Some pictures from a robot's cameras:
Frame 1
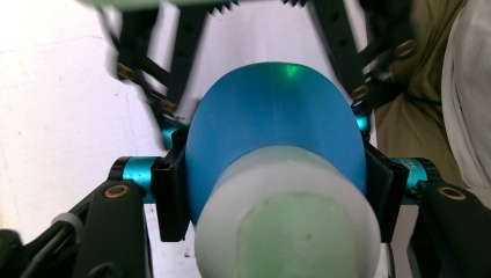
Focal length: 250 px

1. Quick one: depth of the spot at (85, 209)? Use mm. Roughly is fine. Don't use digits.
Seventy-two millimetres.
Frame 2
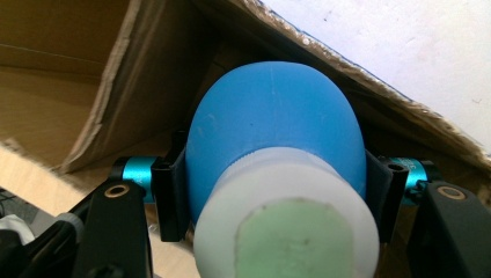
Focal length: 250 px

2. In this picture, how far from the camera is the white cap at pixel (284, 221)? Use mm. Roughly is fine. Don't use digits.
Fifty-three millimetres.
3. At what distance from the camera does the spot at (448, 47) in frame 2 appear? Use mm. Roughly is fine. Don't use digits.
Two hundred twenty-five millimetres.
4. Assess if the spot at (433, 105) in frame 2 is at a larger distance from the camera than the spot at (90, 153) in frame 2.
Yes.
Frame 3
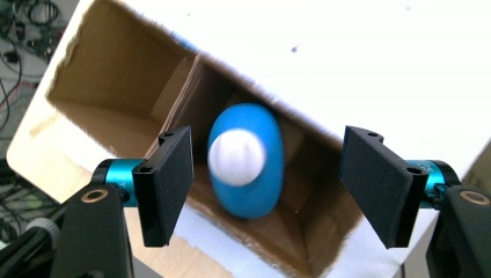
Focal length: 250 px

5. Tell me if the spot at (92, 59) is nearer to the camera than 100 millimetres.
No.
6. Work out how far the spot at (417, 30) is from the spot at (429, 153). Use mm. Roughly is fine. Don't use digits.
One hundred fifty-one millimetres.
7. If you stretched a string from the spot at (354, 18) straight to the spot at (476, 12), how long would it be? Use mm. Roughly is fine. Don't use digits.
One hundred thirty-six millimetres.
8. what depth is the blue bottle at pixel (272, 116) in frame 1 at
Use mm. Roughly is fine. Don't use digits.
Eighty-one millimetres.
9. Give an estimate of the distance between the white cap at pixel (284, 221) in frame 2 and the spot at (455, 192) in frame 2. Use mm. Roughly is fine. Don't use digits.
Fifty-five millimetres.
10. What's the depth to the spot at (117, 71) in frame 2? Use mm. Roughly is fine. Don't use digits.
One hundred two millimetres.
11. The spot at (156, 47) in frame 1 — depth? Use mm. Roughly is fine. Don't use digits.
Three hundred six millimetres.
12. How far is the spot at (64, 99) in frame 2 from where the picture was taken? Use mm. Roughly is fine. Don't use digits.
One hundred sixty-four millimetres.
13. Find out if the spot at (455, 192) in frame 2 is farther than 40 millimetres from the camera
Yes.
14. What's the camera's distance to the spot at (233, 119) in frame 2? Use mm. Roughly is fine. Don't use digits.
Eighty-two millimetres.
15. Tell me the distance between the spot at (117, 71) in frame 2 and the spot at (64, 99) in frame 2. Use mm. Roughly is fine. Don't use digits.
Ninety-one millimetres.
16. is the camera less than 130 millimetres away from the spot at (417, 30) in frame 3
No.
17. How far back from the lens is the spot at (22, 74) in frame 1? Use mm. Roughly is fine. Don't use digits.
Three hundred seventeen millimetres.
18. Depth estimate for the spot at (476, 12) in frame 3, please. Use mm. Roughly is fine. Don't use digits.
Two hundred ninety-five millimetres.
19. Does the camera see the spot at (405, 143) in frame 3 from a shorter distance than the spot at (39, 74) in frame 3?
Yes.
